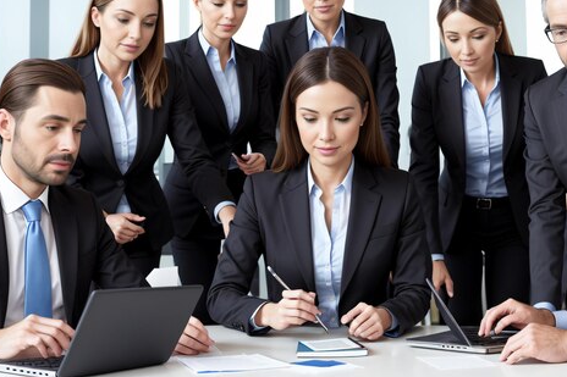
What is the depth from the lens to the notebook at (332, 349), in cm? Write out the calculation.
Edge pixels: (296, 352), (368, 350)
Real size parallel to the image plane ≈ 16.8 cm
Size in pixels = √((368 − 296)² + (352 − 350)²) = 72 px
Focal length ≈ 1040 px
Distance from the camera = focal length × real size ÷ size in pixels = 1040 × 16.8 ÷ 72 = 242.7 cm
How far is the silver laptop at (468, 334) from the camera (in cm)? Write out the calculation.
Edge pixels: (425, 280), (515, 333)
Real size parallel to the image plane ≈ 24.4 cm
Size in pixels = √((515 − 425)² + (333 − 280)²) = 104 px
Distance from the camera = focal length × real size ÷ size in pixels = 1040 × 24.4 ÷ 104 = 244.0 cm
